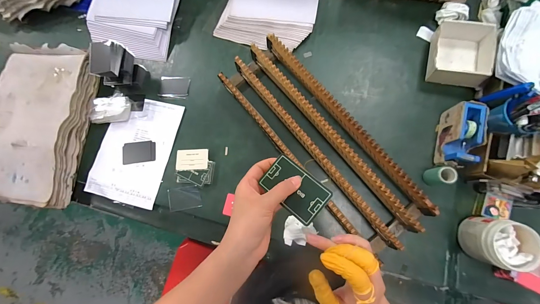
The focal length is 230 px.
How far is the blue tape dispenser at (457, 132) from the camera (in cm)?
53.8
